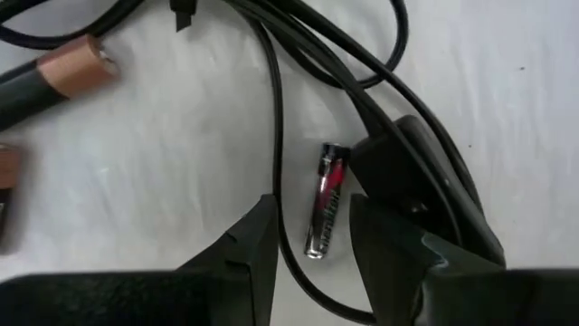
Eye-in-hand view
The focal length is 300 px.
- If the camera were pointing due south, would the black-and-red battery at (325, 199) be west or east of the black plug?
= east
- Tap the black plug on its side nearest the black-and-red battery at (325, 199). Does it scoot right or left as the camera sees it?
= right
